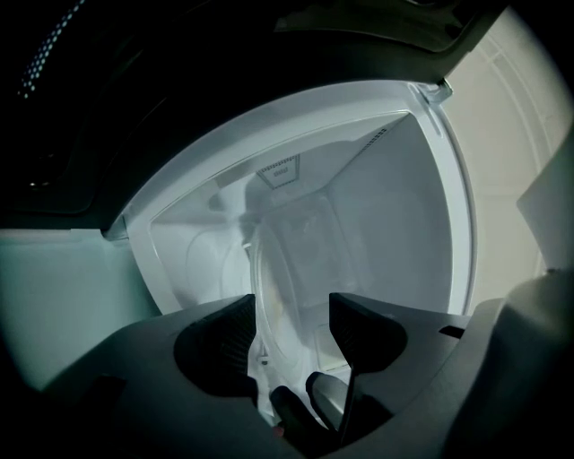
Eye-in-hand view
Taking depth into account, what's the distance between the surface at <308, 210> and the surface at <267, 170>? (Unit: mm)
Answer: 178 mm
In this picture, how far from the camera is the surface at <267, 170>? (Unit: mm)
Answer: 157 mm
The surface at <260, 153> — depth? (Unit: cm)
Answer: 5.8 cm
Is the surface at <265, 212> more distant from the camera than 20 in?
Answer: nope
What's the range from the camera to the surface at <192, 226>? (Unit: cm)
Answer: 10.7 cm
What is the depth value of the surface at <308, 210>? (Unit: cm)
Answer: 31.7 cm
